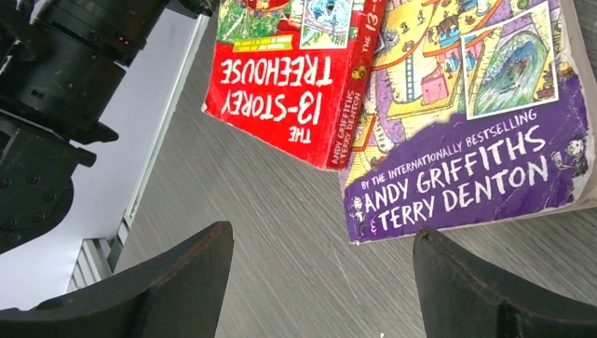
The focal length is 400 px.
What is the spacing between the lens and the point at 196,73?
15.10 inches

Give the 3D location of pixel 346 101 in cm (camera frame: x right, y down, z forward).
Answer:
(2.6, -3.6, 21.5)

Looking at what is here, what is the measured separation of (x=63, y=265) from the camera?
1.933 ft

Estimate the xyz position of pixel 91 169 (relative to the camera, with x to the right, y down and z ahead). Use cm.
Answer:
(-25.1, 0.1, 50.9)

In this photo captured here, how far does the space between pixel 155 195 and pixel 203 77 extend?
0.142m

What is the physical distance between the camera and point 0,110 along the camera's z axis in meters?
0.244

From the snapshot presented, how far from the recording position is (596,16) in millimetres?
161

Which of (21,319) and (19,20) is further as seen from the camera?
(19,20)

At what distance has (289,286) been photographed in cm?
28.9

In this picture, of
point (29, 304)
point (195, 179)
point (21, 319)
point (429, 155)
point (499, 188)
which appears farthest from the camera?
point (29, 304)

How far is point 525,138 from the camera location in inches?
5.99

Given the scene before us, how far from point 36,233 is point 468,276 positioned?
0.846 ft

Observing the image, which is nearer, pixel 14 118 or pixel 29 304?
pixel 14 118

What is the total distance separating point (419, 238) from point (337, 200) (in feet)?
0.408

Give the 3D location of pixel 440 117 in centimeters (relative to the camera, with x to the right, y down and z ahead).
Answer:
(6.6, -2.4, 18.4)

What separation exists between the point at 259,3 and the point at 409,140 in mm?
142

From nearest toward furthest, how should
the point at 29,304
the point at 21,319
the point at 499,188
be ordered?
the point at 21,319 < the point at 499,188 < the point at 29,304

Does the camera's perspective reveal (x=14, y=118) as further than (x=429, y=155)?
Yes

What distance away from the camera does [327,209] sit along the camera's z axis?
0.265 m

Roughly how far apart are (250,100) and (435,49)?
0.418 feet

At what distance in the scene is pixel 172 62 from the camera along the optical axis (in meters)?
0.465

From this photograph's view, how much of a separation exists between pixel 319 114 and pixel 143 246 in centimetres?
31.3

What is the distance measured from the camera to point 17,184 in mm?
241
